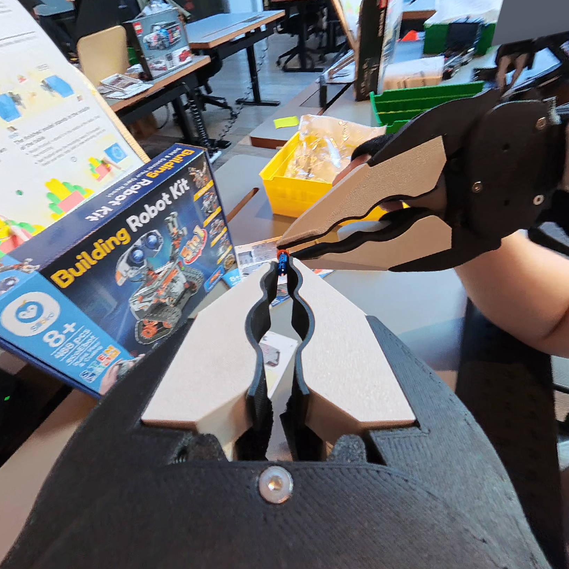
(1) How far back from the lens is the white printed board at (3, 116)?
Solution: 0.332 metres.
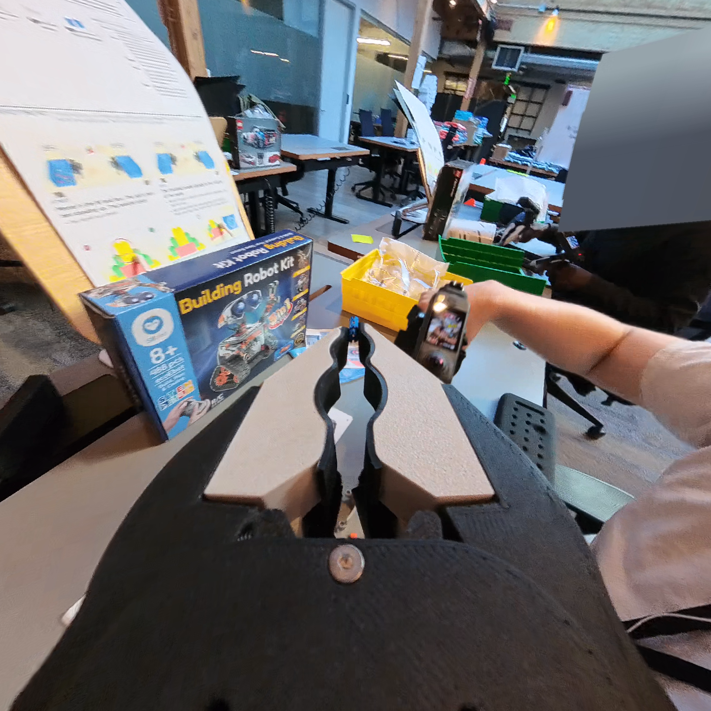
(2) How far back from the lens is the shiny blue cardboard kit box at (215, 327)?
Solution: 0.404 metres.
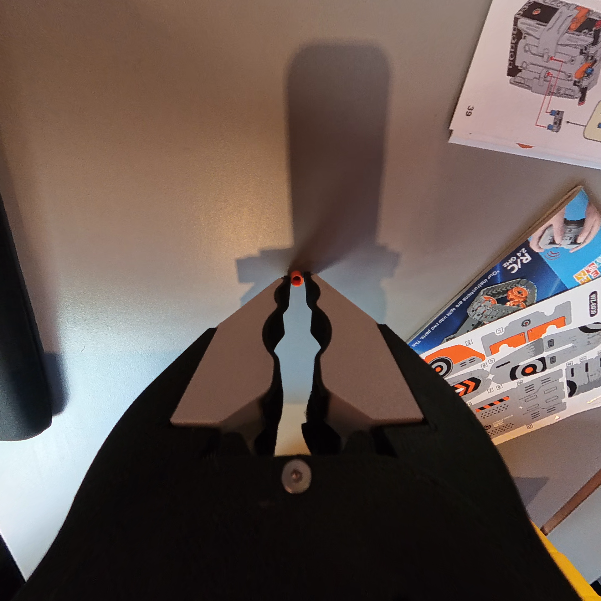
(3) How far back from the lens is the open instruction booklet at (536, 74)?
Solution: 0.119 metres.
